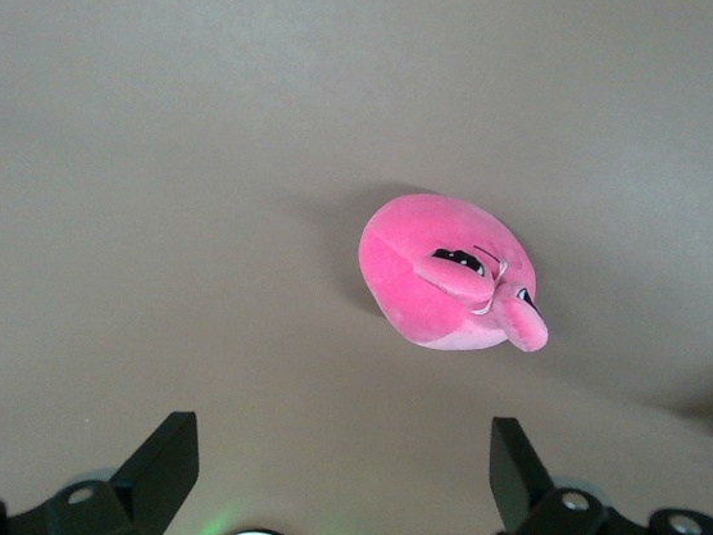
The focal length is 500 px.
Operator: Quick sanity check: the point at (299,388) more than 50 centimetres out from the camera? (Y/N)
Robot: Y
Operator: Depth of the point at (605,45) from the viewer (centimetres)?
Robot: It's 50.3 centimetres away.
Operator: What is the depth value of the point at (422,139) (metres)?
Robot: It's 0.542 metres away.
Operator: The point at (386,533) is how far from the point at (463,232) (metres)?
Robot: It's about 0.458 metres.
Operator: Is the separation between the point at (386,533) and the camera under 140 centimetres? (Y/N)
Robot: Y
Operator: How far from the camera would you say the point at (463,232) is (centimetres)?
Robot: I'd say 45.3 centimetres.
